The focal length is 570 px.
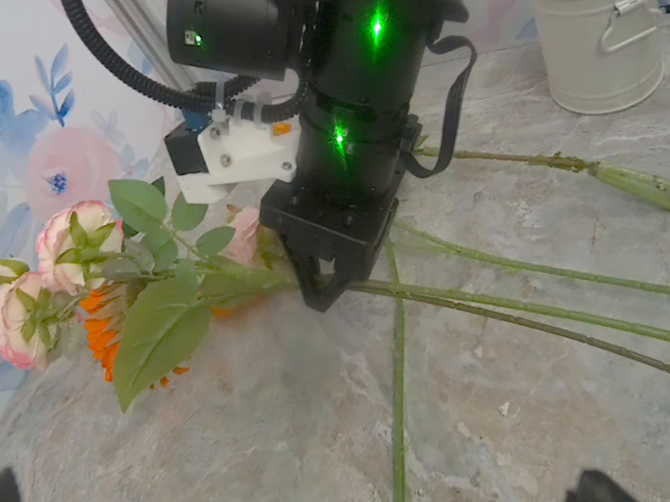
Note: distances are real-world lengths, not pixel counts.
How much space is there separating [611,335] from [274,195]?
0.245 meters

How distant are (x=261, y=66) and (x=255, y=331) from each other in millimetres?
310

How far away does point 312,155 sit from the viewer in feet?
1.014

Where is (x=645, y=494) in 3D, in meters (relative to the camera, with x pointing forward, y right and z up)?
(0.347, 0.169, -0.122)

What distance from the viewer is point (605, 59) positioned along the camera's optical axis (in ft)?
1.523

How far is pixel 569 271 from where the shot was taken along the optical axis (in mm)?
426

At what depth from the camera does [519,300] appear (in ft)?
1.442

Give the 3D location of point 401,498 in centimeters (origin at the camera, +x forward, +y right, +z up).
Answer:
(39.6, 4.1, -14.7)

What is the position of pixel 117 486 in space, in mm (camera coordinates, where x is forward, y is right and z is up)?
(500, -188, -184)

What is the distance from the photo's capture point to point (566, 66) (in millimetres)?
486

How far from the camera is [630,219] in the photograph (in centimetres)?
44.0

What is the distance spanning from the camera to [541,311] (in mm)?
428

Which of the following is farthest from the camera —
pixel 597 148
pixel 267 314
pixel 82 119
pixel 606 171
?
pixel 82 119

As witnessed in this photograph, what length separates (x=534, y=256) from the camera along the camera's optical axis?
1.498ft

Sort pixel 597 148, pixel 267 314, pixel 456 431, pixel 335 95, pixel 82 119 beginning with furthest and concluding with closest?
1. pixel 82 119
2. pixel 267 314
3. pixel 597 148
4. pixel 456 431
5. pixel 335 95

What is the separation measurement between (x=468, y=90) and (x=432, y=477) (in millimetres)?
363

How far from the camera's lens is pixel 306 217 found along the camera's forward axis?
1.000 ft

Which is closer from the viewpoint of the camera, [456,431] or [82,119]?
[456,431]

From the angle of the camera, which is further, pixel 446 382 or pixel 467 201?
pixel 467 201

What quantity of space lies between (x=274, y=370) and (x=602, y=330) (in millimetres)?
252

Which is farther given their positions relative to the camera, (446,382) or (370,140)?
(446,382)

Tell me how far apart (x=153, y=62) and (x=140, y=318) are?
1.803 feet

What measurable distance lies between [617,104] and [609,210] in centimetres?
10.4
